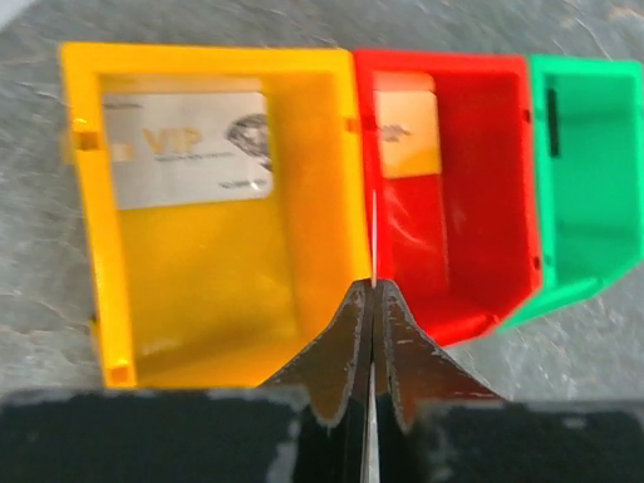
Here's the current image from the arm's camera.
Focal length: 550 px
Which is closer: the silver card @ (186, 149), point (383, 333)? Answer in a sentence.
Between the silver card @ (186, 149) and point (383, 333), the one closer to the camera is point (383, 333).
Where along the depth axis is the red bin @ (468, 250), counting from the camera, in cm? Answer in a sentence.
The distance between the camera and the red bin @ (468, 250) comes out to 36.3 centimeters.
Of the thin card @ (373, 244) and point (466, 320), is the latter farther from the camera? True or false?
True.
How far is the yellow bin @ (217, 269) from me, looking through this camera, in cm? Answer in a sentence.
From the viewpoint of this photo, the yellow bin @ (217, 269) is 30.4 centimeters away.
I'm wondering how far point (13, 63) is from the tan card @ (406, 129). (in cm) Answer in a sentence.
The straight-line distance between the tan card @ (406, 129) and point (13, 63) is 21.3 centimeters.
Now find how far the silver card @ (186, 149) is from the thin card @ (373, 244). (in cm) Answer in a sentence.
The thin card @ (373, 244) and the silver card @ (186, 149) sit about 10.5 centimeters from each other.
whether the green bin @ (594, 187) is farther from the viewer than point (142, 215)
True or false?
True.
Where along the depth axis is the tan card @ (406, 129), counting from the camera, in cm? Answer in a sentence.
By my estimate, the tan card @ (406, 129) is 34.7 centimeters from the camera.
